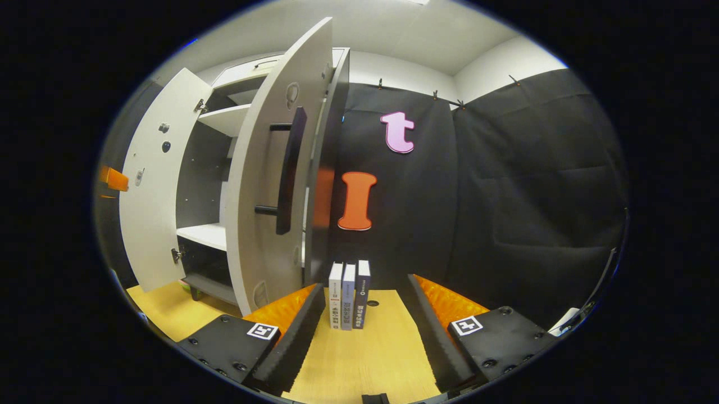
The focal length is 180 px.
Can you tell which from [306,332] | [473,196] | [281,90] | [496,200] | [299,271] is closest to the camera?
[306,332]

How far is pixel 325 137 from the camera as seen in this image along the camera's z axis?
38.8 cm

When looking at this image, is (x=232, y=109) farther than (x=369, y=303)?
No

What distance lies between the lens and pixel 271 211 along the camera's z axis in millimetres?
160

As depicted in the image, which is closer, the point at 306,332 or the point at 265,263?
the point at 306,332

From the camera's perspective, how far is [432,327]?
0.219ft

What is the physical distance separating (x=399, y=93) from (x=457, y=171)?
2.130ft

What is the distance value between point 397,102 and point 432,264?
1070mm

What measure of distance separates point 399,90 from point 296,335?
1248mm

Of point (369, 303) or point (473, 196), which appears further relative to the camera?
point (473, 196)

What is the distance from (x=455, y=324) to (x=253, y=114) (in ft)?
0.780

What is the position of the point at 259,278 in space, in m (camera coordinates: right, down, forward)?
(-0.118, 0.098, 0.171)

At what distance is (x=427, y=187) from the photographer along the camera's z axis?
2.874ft

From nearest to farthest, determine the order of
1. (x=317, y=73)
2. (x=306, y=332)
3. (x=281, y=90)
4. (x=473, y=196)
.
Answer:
1. (x=306, y=332)
2. (x=281, y=90)
3. (x=317, y=73)
4. (x=473, y=196)

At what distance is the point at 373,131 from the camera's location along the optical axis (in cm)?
86.4

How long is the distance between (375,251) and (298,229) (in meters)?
0.583

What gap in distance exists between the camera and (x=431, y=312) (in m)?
0.082

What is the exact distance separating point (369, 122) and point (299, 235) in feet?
2.578

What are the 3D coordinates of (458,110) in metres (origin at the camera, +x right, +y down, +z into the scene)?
(0.654, -0.721, 0.880)

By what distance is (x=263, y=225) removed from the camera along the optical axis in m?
0.187

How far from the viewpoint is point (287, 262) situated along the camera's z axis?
286 mm

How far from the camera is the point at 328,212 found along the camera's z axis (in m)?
0.658

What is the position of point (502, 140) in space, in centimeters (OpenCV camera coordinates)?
(72.0, -37.5, 61.6)
